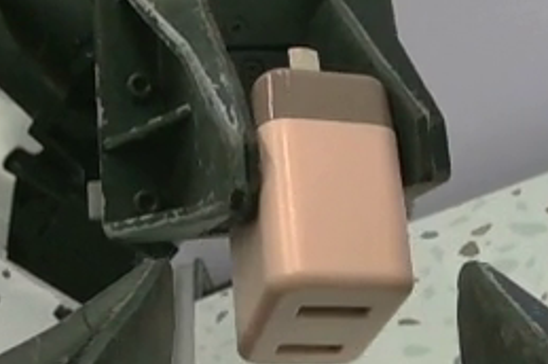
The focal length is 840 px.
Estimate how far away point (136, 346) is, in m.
0.120
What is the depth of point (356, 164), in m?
0.143
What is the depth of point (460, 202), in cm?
79.8
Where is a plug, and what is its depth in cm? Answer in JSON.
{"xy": [316, 216], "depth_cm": 13.6}
